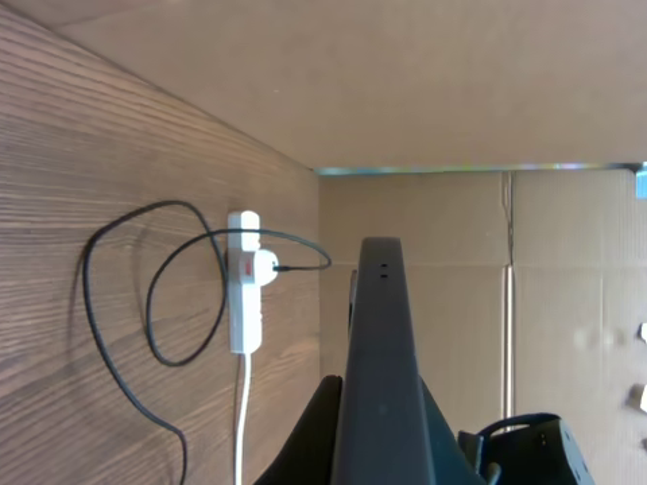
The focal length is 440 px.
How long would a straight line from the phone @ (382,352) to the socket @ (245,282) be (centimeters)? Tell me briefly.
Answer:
My estimate is 55.4 centimeters.
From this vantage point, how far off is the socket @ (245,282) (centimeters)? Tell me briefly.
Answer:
Looks like 62.4 centimeters.
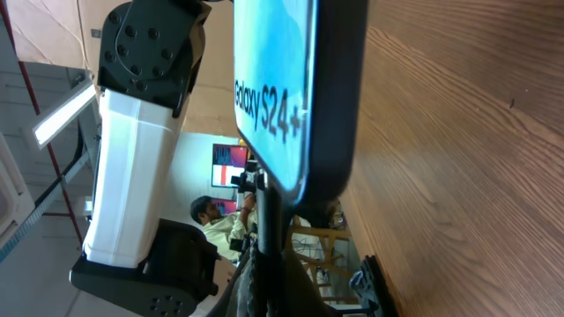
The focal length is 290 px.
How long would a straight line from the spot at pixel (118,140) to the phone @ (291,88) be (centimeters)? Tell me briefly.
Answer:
My estimate is 22.5 centimeters.
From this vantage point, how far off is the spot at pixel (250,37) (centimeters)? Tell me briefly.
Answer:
Looks like 7.6 centimeters.
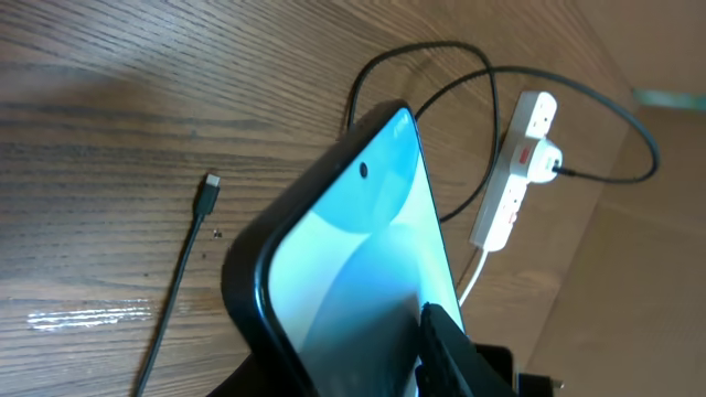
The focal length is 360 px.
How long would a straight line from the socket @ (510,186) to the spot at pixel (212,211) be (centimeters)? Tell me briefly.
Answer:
My estimate is 35.4 centimeters.
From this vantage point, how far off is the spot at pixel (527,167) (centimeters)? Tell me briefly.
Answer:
Looks like 40.9 centimeters.
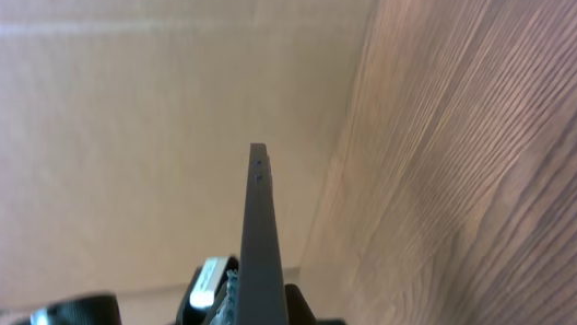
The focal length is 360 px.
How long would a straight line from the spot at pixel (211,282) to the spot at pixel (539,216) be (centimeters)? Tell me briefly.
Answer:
My estimate is 23.9 centimeters.
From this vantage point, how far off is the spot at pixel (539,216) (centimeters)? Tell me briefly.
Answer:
Looks like 25.7 centimeters.
